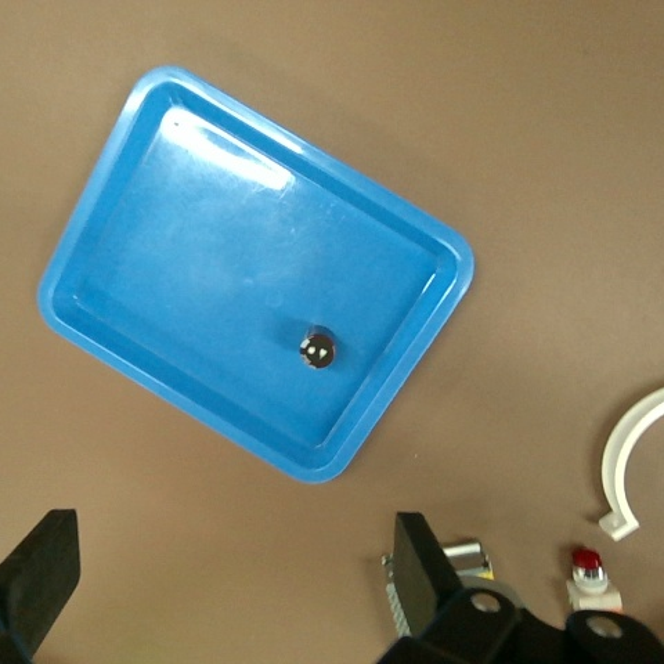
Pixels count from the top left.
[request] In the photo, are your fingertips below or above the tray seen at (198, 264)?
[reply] Below.
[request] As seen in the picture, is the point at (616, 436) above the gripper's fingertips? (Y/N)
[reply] Y.
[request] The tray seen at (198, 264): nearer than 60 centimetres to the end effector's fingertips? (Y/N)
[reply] Y.
